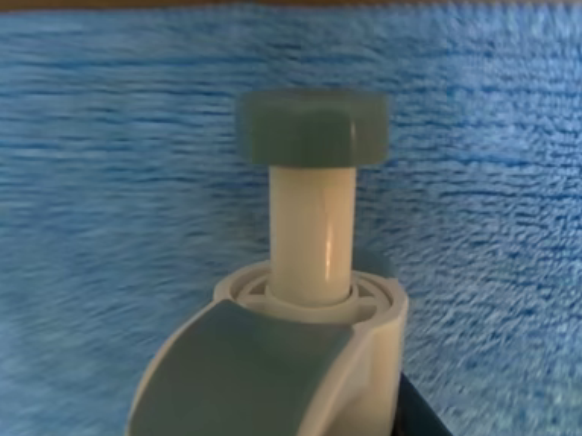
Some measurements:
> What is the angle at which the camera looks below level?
Approx. 69 deg.
